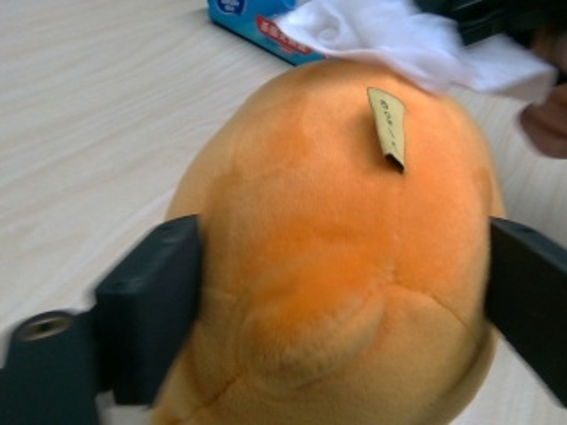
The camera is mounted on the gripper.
For this image, determine the depth of the small tan label at pixel <388, 126>.
0.080 metres
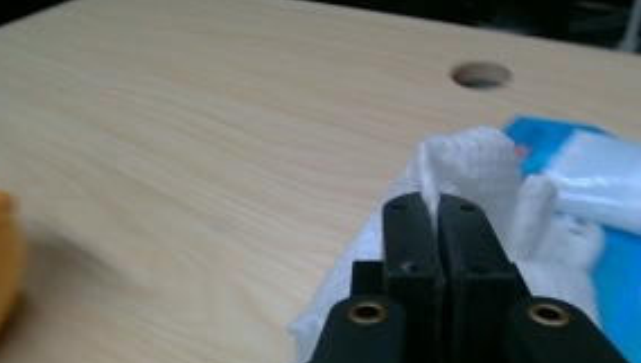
For this image, determine the depth of the white wipe at pixel <477, 167>.
0.121 metres
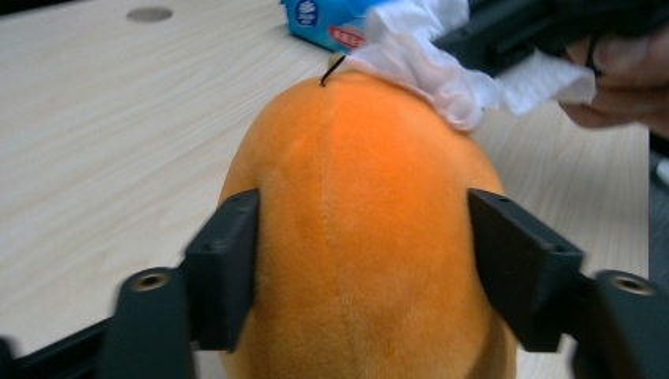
For this image, determine the depth of the toy at pixel <363, 220>.
0.077 metres
